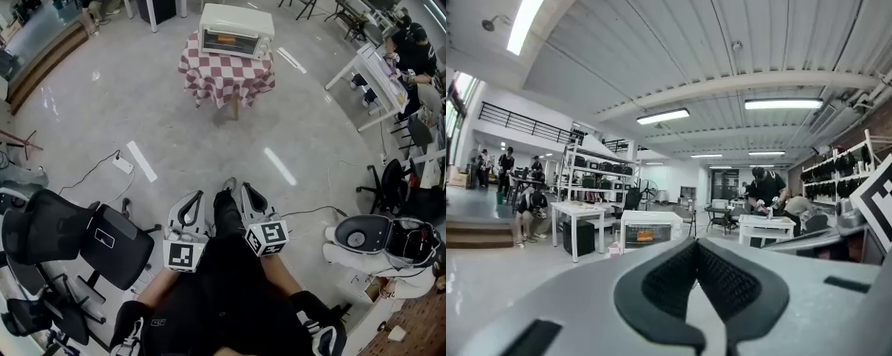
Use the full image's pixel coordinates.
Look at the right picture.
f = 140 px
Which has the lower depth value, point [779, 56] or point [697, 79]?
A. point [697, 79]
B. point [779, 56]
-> B
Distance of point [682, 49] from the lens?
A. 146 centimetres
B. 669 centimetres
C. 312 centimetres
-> A
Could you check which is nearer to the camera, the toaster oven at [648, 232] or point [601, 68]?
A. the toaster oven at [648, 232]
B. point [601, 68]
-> A
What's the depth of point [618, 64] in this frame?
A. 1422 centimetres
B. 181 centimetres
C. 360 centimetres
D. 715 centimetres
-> B
